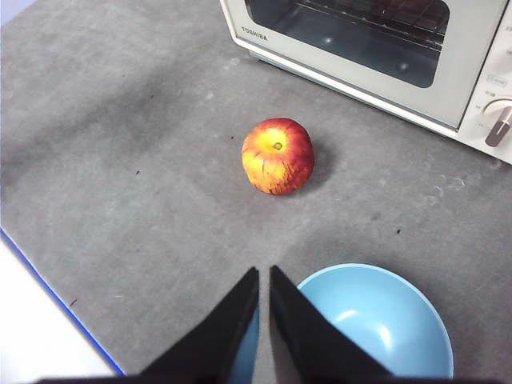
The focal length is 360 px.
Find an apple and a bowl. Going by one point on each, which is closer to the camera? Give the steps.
Apple: pixel (278, 156), depth ≈ 33.7 cm
Bowl: pixel (376, 320), depth ≈ 30.4 cm
Depths: 30.4 < 33.7
Closer: bowl
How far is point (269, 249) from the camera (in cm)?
35.9
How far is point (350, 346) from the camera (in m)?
0.074
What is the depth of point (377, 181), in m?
0.371
